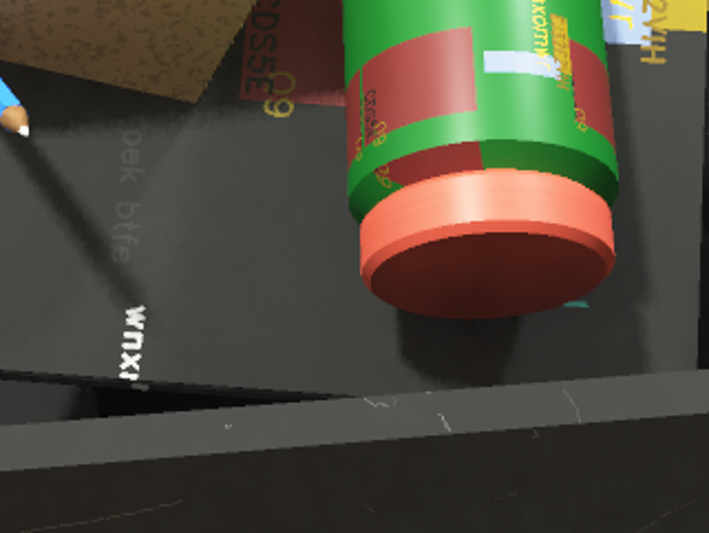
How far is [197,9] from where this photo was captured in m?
0.366

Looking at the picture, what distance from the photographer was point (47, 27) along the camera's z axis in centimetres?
36.4

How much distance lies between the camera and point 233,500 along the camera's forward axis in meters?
0.282

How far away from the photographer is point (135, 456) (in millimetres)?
266
